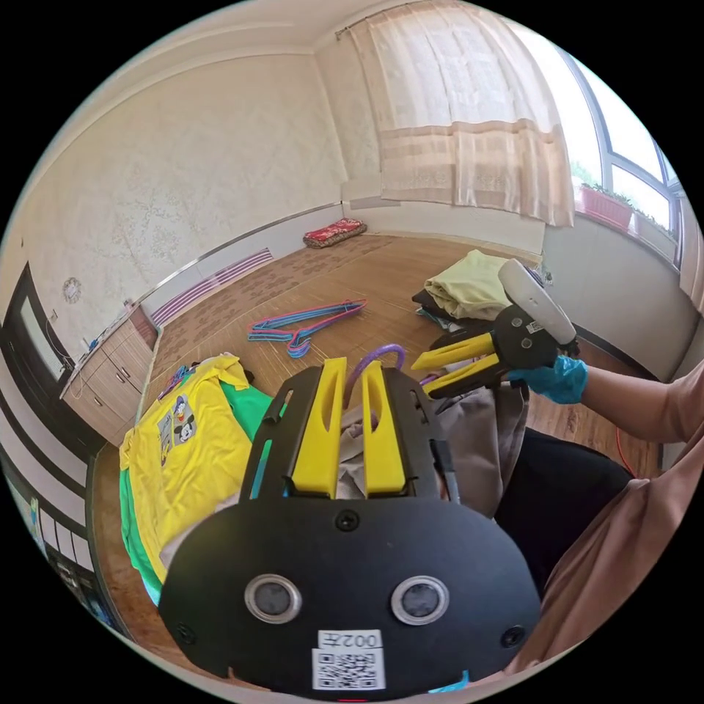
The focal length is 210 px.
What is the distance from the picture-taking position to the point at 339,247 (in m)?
1.602

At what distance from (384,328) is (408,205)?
4.786 ft

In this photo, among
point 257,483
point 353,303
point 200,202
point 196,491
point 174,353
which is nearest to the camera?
point 257,483

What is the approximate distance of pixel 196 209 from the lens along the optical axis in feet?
3.818

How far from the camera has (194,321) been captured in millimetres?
1213

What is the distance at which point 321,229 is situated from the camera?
1.858m

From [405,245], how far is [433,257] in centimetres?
34.2

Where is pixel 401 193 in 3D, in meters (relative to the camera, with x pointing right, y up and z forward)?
(0.396, 1.396, 1.420)

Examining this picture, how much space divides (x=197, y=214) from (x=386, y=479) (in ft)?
7.108

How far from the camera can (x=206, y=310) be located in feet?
4.247

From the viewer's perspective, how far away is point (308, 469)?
65mm

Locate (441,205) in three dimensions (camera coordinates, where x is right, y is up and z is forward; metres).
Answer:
(0.650, 1.137, 1.228)

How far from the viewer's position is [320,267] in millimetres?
1321

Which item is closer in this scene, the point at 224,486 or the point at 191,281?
the point at 224,486

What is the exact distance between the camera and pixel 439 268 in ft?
3.061

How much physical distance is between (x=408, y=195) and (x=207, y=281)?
1.896 metres

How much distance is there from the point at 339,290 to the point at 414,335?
51.2 cm

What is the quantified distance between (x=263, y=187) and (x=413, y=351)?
6.727ft

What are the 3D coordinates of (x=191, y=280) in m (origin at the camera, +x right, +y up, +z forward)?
(-1.460, 0.684, 1.421)

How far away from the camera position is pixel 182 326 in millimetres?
1220

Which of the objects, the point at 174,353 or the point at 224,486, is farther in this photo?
the point at 174,353

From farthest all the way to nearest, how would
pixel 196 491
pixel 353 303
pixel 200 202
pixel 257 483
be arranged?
pixel 200 202 → pixel 353 303 → pixel 196 491 → pixel 257 483

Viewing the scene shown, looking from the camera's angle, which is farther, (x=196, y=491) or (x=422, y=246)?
(x=422, y=246)
